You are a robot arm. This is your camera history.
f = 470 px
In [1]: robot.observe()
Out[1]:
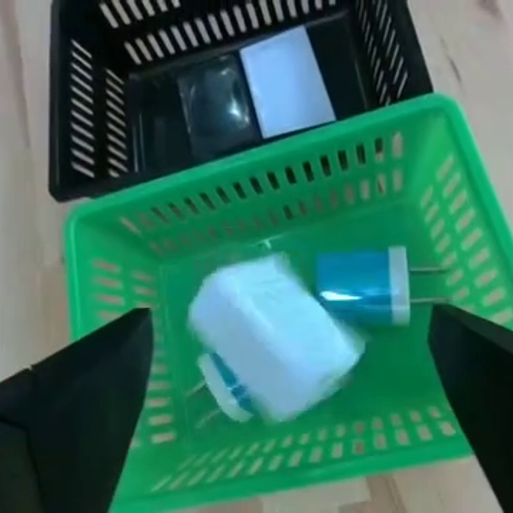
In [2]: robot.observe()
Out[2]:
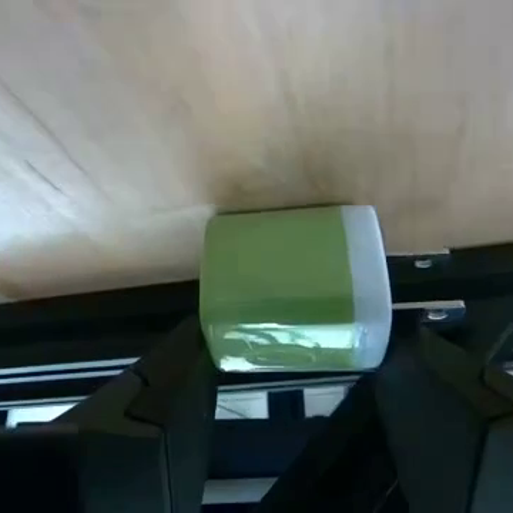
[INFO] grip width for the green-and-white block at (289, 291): 0.04 m.
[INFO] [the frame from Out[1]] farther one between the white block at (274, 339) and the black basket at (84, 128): The black basket.
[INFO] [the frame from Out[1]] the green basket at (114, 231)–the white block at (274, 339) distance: 0.08 m.
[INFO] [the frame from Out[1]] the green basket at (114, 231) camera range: 0.19 m.
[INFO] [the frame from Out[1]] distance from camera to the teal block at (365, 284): 0.17 m.
